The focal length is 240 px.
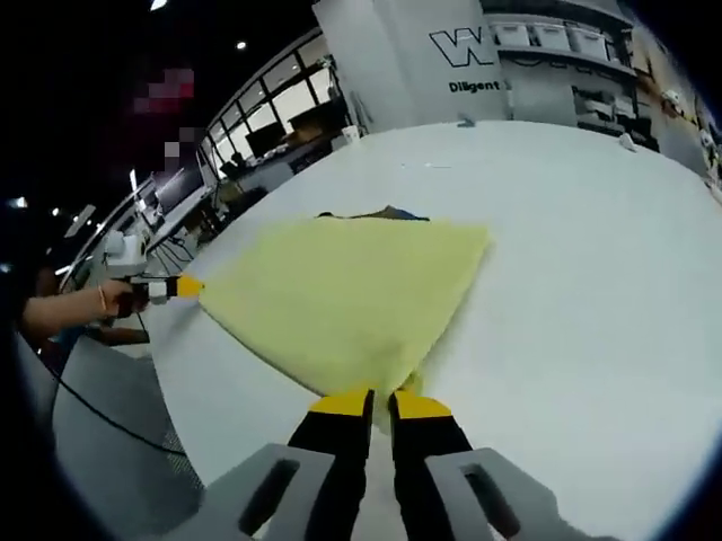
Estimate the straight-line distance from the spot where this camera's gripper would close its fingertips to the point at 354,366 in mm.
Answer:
31

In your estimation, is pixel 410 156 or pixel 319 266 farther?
pixel 410 156

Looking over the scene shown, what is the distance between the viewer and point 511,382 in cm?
11.1

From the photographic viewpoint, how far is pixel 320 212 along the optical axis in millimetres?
398

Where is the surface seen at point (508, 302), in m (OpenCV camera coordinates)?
(0.095, 0.015, 0.149)

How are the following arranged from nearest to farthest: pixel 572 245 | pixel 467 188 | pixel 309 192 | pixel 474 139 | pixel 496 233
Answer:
pixel 572 245 → pixel 496 233 → pixel 467 188 → pixel 474 139 → pixel 309 192

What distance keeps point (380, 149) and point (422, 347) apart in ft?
2.122

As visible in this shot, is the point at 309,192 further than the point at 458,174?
Yes

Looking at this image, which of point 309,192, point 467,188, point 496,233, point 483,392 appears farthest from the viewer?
point 309,192

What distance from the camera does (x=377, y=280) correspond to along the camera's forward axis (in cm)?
19.6

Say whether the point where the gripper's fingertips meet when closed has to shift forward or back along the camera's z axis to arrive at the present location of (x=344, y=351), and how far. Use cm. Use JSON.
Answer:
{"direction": "forward", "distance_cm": 3.2}

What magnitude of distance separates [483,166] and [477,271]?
24.0 centimetres

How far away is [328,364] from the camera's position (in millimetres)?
157

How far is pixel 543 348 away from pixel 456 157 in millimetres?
386

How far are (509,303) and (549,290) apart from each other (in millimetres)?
35

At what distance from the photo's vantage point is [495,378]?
0.386 ft

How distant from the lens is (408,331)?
0.152 metres

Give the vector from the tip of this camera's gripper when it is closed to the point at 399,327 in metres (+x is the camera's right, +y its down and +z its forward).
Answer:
(0.007, -0.024, 0.029)

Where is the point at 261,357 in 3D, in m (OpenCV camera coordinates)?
(-0.105, 0.072, 0.198)

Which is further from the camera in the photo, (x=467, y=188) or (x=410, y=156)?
(x=410, y=156)

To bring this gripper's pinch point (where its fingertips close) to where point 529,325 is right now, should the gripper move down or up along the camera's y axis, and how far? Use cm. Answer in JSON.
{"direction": "up", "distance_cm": 2.7}

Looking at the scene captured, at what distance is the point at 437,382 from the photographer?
13.1cm

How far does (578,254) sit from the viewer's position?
0.479ft

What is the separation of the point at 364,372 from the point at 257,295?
0.167 metres

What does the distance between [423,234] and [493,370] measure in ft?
0.453

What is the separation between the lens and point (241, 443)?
0.136m

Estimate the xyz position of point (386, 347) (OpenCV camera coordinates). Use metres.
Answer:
(0.009, 0.043, 0.149)
